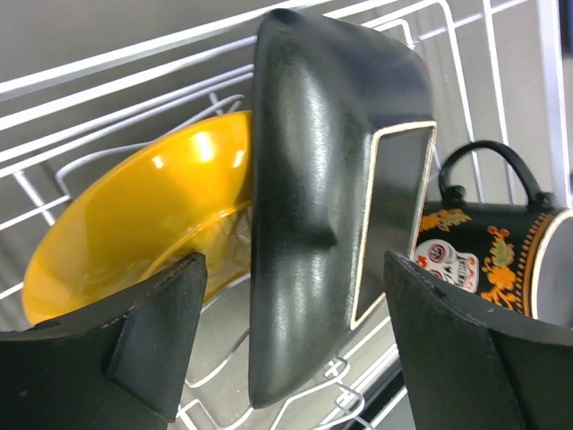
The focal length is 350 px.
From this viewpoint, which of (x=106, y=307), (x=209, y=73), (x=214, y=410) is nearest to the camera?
(x=106, y=307)

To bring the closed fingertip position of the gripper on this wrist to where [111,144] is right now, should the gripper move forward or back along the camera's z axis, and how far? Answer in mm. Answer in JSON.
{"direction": "forward", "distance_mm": 53}

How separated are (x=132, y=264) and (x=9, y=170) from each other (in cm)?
11.1

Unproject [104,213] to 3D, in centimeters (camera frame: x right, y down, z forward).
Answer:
(-6.0, -0.1, 11.1)

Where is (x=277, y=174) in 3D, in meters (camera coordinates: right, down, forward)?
(-0.005, -0.015, 0.128)

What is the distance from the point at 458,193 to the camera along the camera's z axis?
0.308 metres

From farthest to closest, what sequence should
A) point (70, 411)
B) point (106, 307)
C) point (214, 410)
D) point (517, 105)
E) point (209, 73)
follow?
point (517, 105) → point (214, 410) → point (209, 73) → point (106, 307) → point (70, 411)

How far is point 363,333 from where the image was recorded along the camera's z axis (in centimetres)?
33.8

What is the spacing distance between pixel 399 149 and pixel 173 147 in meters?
0.113

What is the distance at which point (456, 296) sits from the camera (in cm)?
9.5

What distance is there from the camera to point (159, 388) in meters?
0.099

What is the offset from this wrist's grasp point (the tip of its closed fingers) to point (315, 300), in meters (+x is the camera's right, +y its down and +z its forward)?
(0.010, 0.018, 0.002)

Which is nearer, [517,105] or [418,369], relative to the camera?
[418,369]

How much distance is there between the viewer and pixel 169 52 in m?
0.213

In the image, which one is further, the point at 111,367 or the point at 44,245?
the point at 44,245

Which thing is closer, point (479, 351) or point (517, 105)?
point (479, 351)

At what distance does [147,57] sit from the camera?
0.206 m

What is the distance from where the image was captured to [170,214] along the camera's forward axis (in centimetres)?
12.2

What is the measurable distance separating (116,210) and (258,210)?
0.158 feet

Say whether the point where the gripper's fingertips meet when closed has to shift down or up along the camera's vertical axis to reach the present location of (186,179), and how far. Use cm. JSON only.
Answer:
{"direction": "up", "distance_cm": 3.1}

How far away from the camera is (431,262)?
28.1cm

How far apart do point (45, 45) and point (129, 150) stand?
6.5 cm

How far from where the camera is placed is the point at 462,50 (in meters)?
0.368

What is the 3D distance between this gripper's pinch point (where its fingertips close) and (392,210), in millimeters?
69

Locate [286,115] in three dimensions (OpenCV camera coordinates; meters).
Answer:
(-0.001, -0.035, 0.123)

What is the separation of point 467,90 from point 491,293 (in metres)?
0.244

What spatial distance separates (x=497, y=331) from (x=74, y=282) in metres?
0.127
